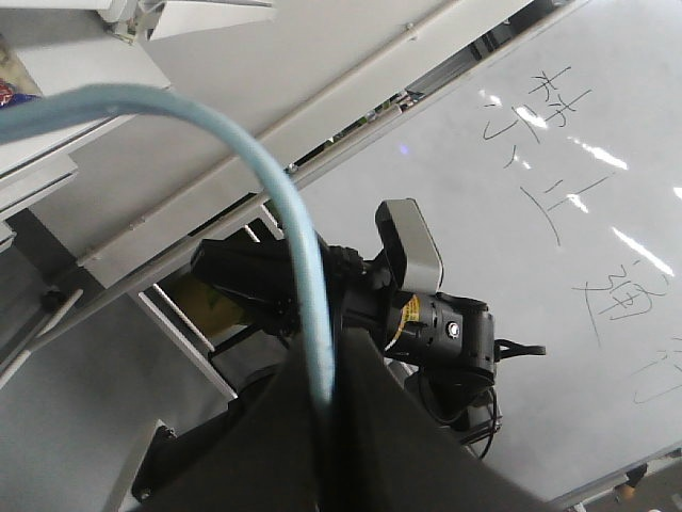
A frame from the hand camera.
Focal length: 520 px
I need the actual distance from point x=97, y=94 to point x=449, y=139, not the on-screen one. 103.7 centimeters
Need depth of point x=444, y=99 from the camera. 103.8 centimeters
What's the depth of point x=449, y=139 in this frame? 106.5 centimeters
Distance of point x=199, y=464 relative to point x=139, y=387? 172.3 centimeters
In terms of distance from the camera, does point x=139, y=387 exceed point x=199, y=464? Yes
How far is it from point x=229, y=261 over to point x=444, y=99? 79.7 centimeters
At what distance from the camera does point x=97, y=94 appear? 8.2 centimeters
